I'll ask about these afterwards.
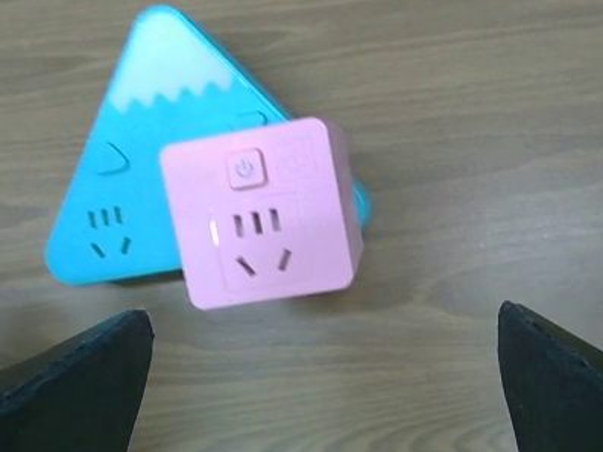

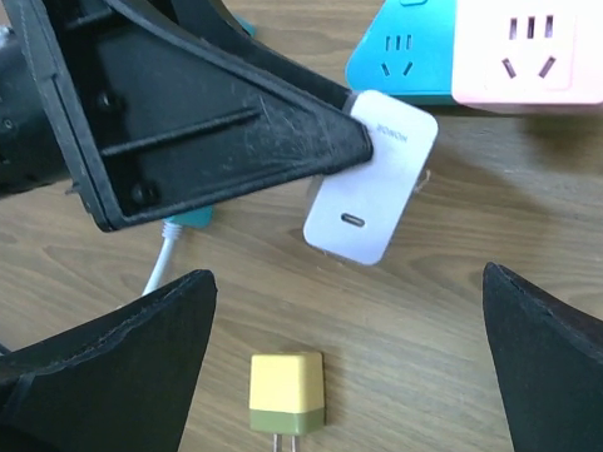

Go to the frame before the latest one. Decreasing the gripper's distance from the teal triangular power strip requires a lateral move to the left.
